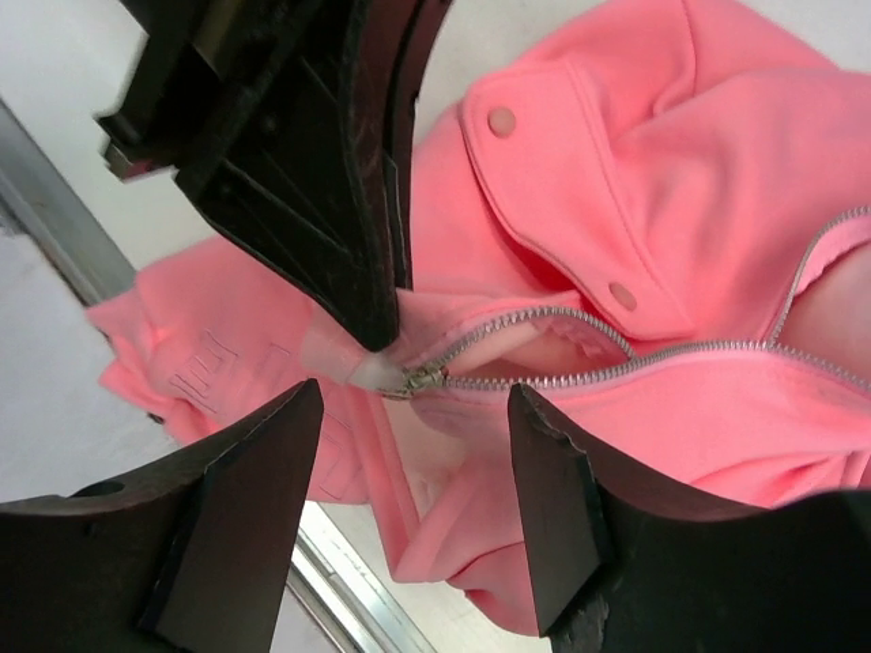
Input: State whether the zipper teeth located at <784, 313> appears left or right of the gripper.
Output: right
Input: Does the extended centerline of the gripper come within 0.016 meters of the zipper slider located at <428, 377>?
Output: no
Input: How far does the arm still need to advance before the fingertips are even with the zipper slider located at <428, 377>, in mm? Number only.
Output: 24
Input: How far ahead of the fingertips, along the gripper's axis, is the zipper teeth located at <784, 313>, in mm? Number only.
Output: 69
